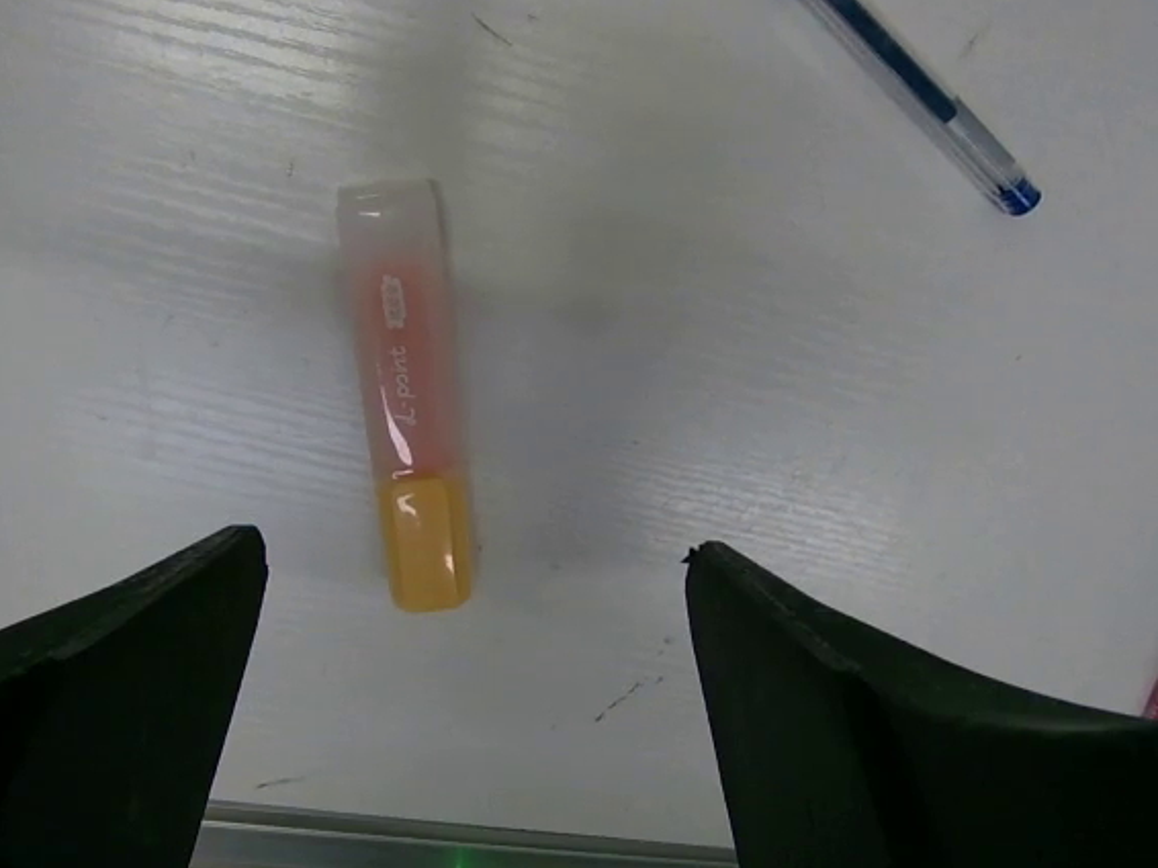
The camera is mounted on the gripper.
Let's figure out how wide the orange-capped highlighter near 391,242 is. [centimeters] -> 2.3 centimeters wide.
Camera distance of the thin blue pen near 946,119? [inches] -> Its depth is about 7.8 inches.
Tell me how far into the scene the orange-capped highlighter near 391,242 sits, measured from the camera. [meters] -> Close to 0.200 meters.
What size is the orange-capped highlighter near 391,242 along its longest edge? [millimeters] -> Estimated 114 millimeters.
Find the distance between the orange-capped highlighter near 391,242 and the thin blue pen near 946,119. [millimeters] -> 142 millimeters
